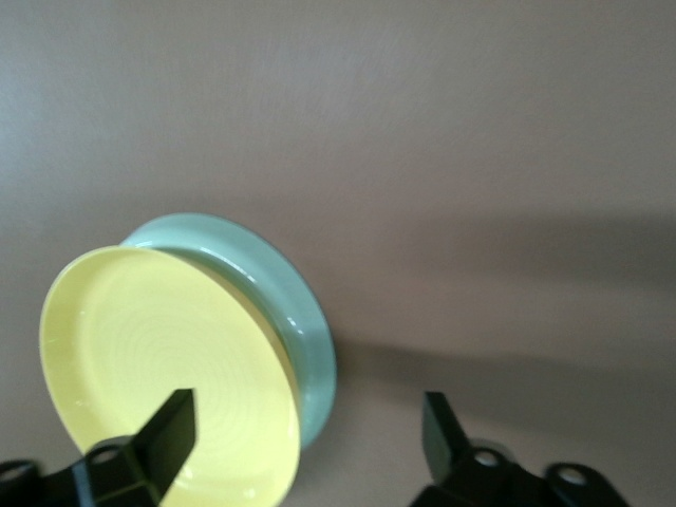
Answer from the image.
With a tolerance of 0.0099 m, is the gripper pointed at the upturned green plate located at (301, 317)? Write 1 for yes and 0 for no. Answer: 0
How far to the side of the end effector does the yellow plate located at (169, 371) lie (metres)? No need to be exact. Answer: Left: 0.10 m
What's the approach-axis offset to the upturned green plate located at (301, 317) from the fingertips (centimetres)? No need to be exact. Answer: 7 cm
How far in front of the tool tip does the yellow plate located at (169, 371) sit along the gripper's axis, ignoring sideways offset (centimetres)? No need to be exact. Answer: 10 cm
